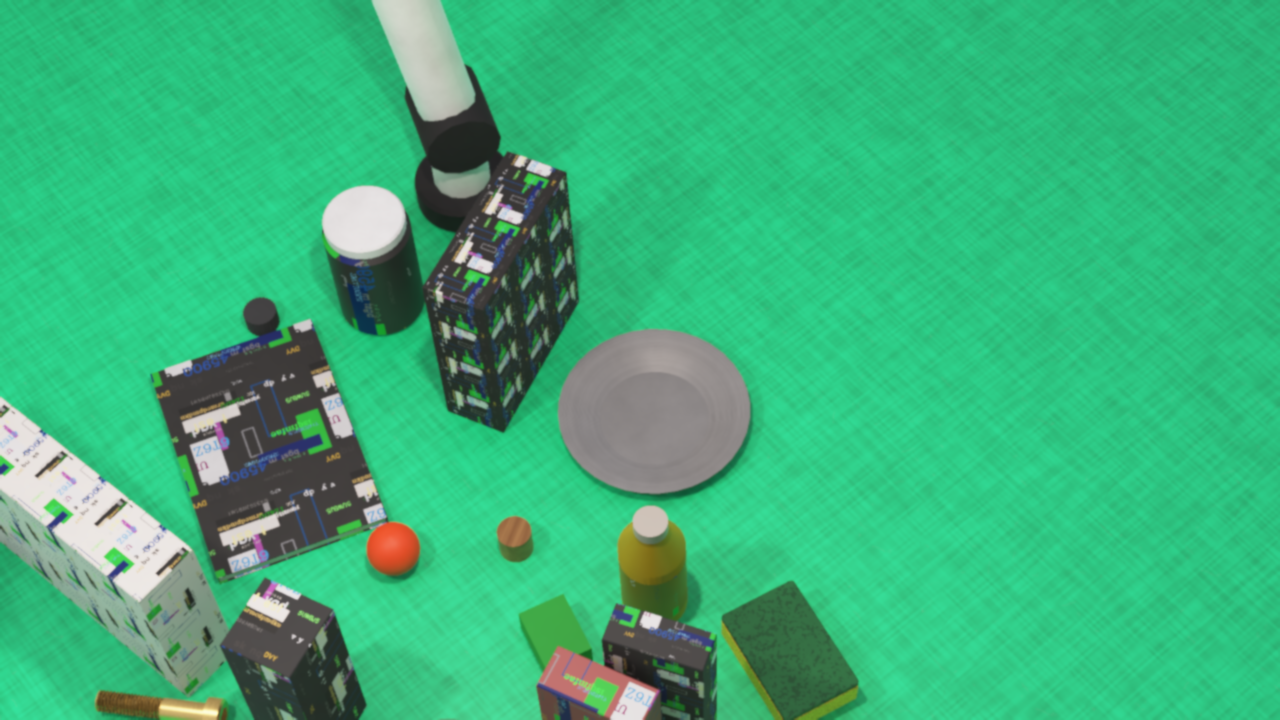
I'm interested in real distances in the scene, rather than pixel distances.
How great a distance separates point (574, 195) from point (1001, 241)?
43.5 centimetres

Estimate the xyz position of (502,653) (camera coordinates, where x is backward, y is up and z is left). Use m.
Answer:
(-1.889, -0.263, 0.123)

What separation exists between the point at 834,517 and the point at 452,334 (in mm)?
391

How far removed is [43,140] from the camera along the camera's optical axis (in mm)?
2223

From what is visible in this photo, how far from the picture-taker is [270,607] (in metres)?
1.70

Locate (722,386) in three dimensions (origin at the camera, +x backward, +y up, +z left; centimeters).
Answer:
(-201.9, -2.5, -7.9)

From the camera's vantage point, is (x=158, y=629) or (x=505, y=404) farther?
(x=505, y=404)

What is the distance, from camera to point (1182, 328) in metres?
2.05

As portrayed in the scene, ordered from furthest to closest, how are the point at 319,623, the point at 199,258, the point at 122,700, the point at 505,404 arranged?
the point at 199,258, the point at 505,404, the point at 122,700, the point at 319,623

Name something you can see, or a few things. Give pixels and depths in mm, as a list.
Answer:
- box (503, 291): 1867 mm
- bolt (161, 707): 1844 mm

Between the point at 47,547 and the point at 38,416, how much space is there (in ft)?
0.84

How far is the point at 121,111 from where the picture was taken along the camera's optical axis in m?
2.24

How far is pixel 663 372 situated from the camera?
2039 mm

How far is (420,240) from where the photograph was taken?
2.14 meters

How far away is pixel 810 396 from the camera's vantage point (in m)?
2.02

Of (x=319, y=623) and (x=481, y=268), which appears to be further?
(x=481, y=268)

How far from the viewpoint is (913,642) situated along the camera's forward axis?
6.176 feet

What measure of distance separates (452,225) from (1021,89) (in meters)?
0.62
